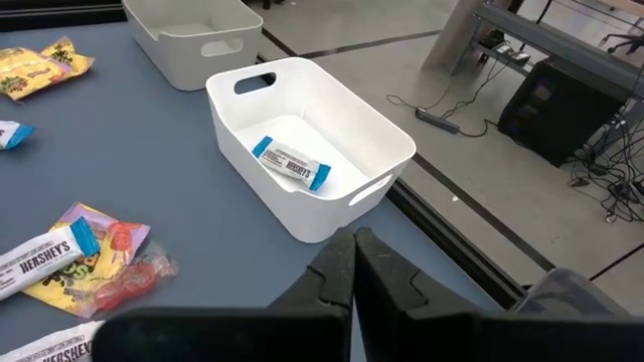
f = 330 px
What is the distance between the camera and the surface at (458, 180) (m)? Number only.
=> 1.74
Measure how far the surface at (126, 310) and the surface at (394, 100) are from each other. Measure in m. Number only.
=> 2.10
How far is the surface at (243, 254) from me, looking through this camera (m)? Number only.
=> 0.30
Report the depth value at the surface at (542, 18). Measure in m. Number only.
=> 2.55
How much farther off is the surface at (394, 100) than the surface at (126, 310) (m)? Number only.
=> 1.90
